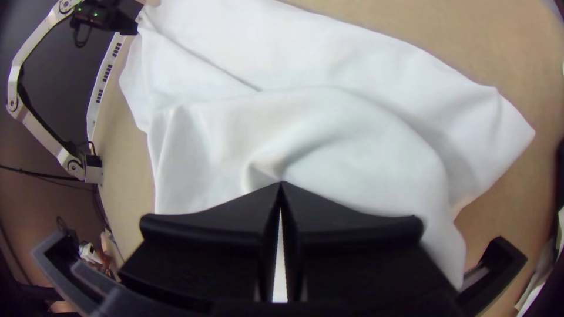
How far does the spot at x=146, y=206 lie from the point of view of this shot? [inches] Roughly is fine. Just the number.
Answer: 9
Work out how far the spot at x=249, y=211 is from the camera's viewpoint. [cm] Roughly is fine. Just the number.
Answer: 6
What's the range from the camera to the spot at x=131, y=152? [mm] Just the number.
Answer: 274
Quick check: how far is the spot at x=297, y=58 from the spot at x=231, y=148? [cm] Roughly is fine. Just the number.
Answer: 9
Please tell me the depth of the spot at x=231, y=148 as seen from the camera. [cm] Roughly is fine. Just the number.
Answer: 16
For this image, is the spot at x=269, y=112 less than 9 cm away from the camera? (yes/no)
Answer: no
